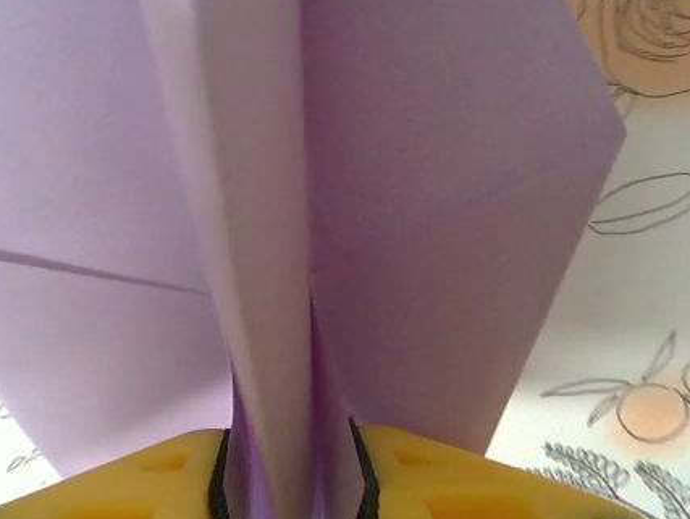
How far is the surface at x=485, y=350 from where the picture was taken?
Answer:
around 103 millimetres
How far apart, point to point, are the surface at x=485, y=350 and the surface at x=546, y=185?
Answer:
around 27 millimetres
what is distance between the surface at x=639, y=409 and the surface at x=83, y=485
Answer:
around 92 millimetres
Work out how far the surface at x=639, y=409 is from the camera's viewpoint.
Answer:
around 116 millimetres
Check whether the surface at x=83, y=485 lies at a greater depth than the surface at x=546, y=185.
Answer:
no
